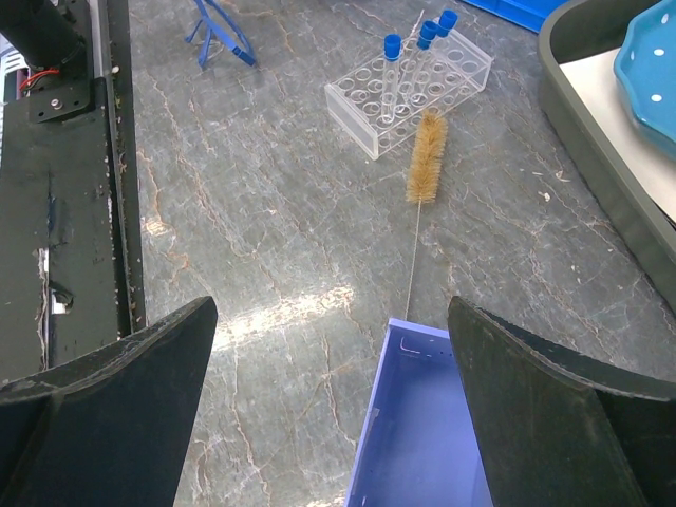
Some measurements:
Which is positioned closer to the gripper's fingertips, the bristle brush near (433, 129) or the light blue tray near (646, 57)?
bristle brush
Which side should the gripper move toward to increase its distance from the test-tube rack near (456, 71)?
left
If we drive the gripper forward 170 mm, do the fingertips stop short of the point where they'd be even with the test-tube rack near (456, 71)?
Yes
